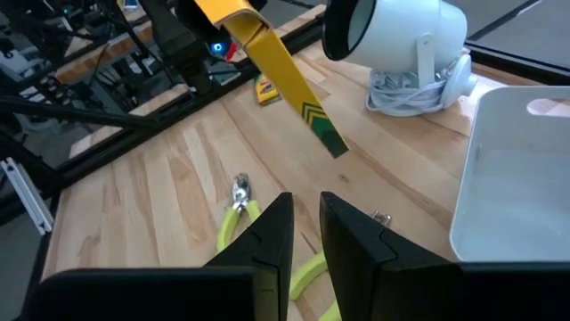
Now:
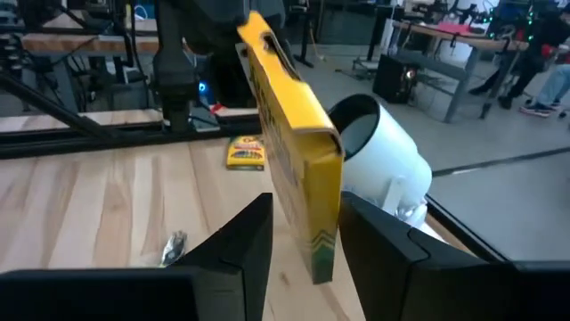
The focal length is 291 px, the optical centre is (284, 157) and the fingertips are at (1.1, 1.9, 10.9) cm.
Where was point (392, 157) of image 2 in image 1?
[402, 17]
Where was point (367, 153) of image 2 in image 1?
[375, 28]
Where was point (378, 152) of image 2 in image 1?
[385, 19]
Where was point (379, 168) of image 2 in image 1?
[396, 37]
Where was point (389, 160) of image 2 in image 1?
[401, 22]
